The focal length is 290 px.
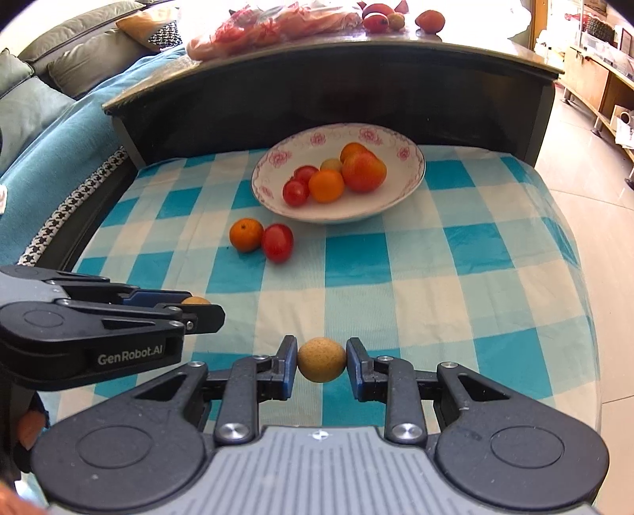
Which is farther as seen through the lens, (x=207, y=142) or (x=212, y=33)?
(x=207, y=142)

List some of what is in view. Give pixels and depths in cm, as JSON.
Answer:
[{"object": "brown fruit", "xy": [322, 358], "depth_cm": 13.2}]

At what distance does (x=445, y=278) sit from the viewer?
22.8 cm

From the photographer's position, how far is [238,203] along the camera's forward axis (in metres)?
0.332

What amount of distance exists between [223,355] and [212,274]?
87 millimetres

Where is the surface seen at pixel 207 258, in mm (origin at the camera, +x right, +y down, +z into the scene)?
(-115, -17, 287)

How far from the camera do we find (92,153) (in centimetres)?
36.2

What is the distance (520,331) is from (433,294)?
0.079m

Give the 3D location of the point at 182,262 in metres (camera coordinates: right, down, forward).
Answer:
(-0.145, -0.013, 0.289)

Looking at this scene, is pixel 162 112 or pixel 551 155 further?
pixel 551 155

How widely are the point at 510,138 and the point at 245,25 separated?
364 mm

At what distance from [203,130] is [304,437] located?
43.7 cm

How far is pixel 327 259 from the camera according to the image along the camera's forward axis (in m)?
0.264

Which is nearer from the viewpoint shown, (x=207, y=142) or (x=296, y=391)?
(x=296, y=391)

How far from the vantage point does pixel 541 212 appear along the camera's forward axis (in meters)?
0.242

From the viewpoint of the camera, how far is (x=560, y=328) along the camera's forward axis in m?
0.174

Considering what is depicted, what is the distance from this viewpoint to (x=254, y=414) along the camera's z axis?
6.4 cm

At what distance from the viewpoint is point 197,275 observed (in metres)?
0.276
